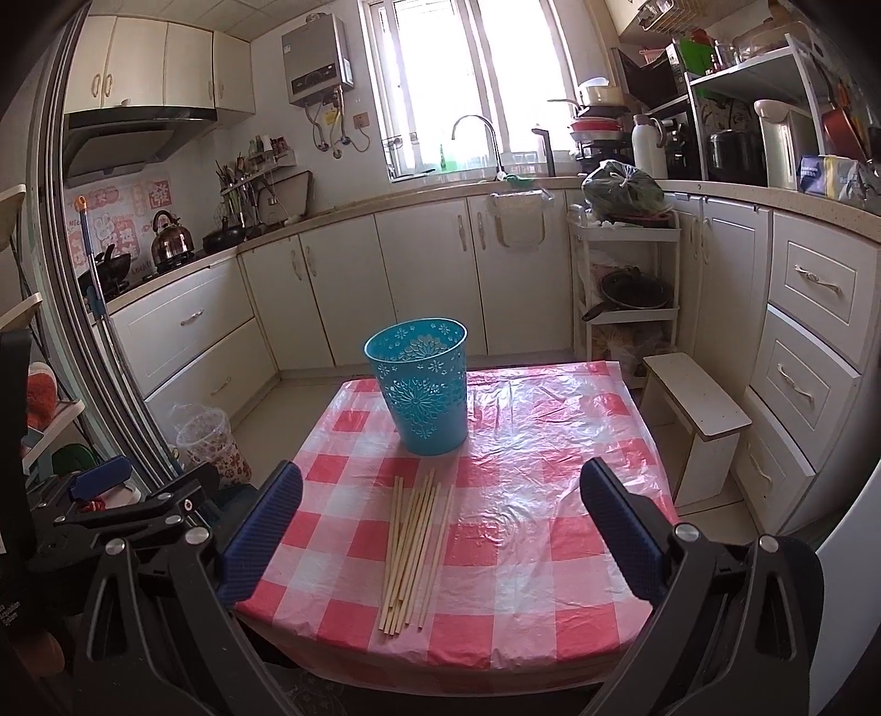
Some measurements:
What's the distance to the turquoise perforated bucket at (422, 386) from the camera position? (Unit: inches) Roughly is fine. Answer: 16 inches
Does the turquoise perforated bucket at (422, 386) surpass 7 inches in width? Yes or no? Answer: No
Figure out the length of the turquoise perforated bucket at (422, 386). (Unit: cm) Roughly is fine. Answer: 19 centimeters
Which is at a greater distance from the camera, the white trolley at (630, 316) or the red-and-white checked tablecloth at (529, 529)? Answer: The white trolley
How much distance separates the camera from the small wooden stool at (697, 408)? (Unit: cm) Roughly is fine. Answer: 64 centimeters
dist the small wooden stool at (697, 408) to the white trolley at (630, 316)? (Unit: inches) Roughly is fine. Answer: 17 inches
